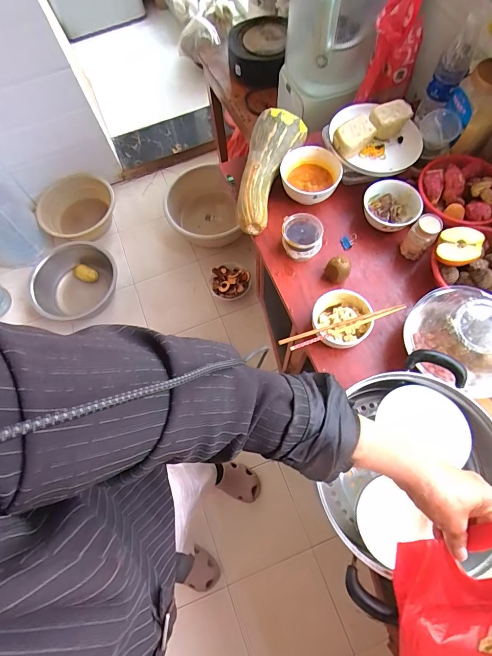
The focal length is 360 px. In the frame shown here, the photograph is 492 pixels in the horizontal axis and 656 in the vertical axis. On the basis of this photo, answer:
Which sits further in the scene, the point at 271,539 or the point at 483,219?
the point at 271,539

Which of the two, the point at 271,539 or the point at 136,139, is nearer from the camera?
the point at 271,539

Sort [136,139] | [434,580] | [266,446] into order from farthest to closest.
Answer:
[136,139] > [434,580] > [266,446]

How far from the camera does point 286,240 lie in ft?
2.278

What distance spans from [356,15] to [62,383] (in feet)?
3.104

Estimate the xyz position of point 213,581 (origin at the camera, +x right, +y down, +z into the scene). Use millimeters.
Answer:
(-99, 782, 1095)

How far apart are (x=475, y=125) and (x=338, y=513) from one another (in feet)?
2.544

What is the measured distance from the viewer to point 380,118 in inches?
28.77

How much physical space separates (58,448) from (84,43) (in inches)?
101.03

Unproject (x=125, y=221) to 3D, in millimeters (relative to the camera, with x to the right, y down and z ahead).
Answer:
(-555, -490, 1640)

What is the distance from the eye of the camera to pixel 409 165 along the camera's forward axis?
0.715m

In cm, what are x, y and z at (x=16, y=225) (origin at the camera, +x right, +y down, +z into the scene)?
(-94.7, -42.5, 146.9)

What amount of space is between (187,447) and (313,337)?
0.410 meters

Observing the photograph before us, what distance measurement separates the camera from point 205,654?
1.048 m

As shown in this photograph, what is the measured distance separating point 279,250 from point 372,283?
7.81 inches

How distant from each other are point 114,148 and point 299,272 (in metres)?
1.346

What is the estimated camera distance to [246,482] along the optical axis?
117.9cm

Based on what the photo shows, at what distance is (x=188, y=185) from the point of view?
154.3cm

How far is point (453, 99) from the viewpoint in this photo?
726mm

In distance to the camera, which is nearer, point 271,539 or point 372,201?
point 372,201

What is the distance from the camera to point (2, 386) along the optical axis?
15.0cm

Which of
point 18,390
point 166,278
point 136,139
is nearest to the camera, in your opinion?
point 18,390

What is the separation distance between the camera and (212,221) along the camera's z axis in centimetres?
159.8
